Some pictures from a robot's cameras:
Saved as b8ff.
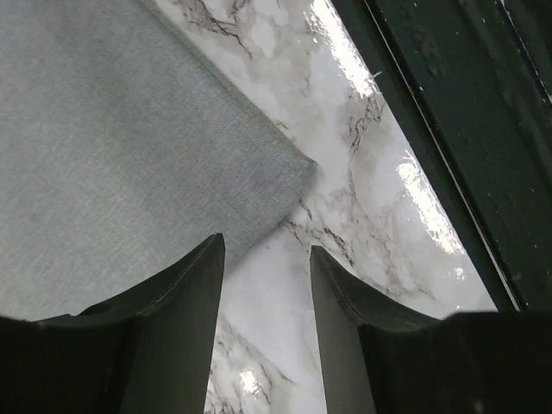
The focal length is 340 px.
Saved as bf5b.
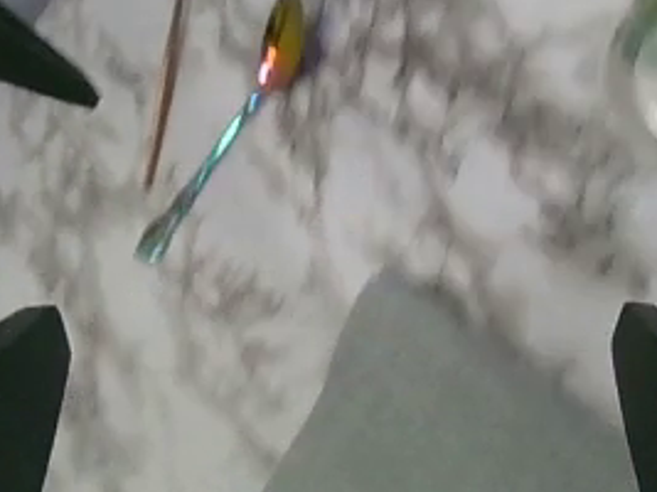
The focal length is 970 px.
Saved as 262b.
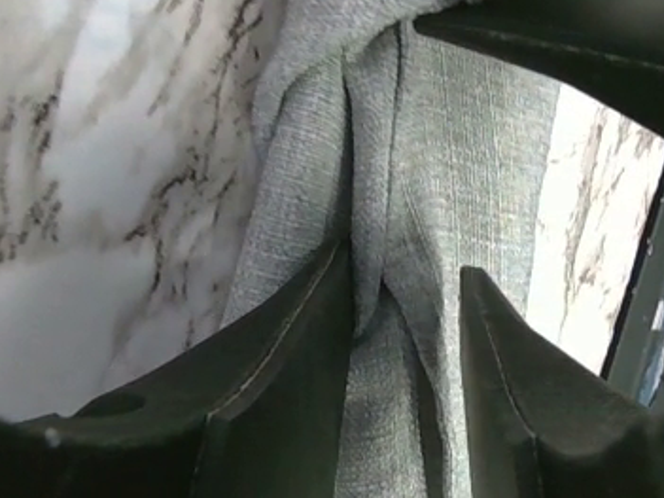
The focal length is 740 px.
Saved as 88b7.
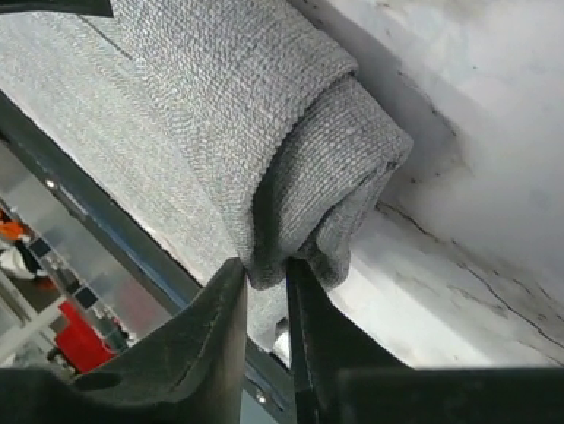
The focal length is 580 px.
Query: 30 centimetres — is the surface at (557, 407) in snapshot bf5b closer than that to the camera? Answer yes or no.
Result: no
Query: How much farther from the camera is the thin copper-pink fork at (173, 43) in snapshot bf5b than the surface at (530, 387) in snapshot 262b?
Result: 59.2 centimetres
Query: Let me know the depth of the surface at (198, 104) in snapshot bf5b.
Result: 64.3 centimetres
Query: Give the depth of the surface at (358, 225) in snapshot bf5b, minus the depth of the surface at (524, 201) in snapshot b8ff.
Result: 32.8 centimetres
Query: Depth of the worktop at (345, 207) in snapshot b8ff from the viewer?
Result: 21.9 centimetres
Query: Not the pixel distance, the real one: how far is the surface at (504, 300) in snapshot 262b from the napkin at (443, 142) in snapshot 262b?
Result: 5.1 centimetres
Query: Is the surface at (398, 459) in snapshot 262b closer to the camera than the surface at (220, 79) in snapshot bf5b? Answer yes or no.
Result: yes
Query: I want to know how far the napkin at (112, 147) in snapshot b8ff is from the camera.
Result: 24.0 centimetres
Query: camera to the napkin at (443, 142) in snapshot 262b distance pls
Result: 15.7 centimetres
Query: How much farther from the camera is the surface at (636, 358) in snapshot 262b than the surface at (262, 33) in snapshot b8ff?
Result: 14.4 centimetres
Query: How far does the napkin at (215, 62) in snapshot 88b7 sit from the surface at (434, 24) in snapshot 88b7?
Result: 4.0 centimetres
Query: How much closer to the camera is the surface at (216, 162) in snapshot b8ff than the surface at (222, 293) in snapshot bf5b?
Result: 35.8 centimetres
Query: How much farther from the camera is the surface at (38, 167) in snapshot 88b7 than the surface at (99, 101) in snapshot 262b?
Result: 36.4 centimetres
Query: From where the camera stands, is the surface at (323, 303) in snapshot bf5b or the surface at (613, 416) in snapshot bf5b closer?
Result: the surface at (613, 416) in snapshot bf5b
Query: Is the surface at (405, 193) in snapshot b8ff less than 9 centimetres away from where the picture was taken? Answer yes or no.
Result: no
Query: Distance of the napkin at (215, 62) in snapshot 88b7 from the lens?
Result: 10.6 centimetres
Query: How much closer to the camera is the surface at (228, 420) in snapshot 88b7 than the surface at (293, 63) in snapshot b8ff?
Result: 11.4 centimetres
